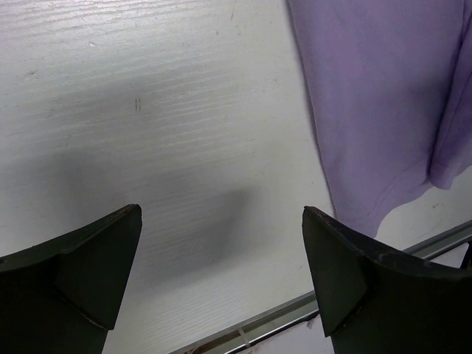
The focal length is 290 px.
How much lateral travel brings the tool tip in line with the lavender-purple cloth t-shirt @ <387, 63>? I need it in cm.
11.5 centimeters right or so.

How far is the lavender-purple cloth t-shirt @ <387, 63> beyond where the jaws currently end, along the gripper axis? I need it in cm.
Roughly 11.0 centimeters.

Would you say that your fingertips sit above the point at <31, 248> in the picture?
Yes.

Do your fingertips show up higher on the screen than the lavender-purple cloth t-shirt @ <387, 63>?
No.

